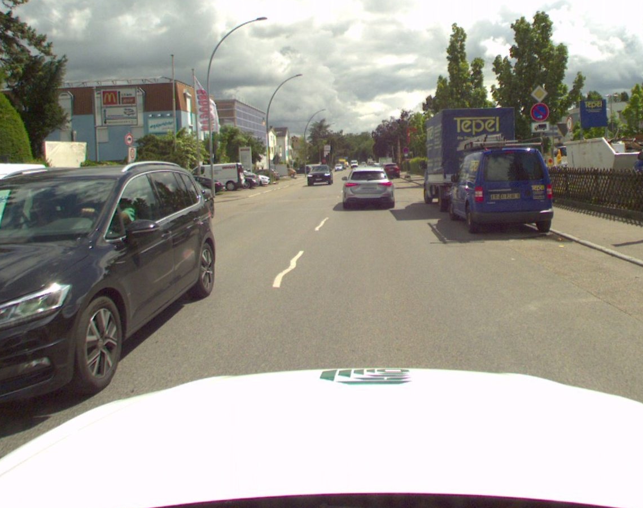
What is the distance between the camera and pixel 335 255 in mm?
9440

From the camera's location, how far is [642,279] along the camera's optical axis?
6.75 metres

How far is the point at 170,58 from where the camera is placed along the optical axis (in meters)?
30.3

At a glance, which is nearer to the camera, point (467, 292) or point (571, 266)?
point (467, 292)

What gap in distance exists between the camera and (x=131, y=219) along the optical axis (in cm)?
499

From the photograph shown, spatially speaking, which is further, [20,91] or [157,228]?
[20,91]

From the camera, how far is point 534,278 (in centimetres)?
702

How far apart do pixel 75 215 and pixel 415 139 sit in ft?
228

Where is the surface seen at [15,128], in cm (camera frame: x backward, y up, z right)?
(-1418, 319, -777)

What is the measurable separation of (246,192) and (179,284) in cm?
3139

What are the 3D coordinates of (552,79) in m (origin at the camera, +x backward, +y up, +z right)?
(-27.25, 9.02, 12.31)

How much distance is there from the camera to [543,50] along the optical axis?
27.4 m

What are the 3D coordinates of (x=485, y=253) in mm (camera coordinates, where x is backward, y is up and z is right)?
(-9026, 24, 2727)

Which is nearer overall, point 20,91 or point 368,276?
point 368,276

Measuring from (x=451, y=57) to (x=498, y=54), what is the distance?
5.29m

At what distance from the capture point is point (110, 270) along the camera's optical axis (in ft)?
15.0

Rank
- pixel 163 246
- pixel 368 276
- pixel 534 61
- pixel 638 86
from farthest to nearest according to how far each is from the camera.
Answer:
1. pixel 638 86
2. pixel 534 61
3. pixel 368 276
4. pixel 163 246

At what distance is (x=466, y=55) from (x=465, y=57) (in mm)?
145

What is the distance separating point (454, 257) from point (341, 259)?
183cm

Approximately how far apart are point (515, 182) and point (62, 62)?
14960mm

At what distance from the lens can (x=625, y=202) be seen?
12651 millimetres

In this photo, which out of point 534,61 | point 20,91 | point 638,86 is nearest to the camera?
point 20,91

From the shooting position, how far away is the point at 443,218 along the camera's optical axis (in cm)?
1461
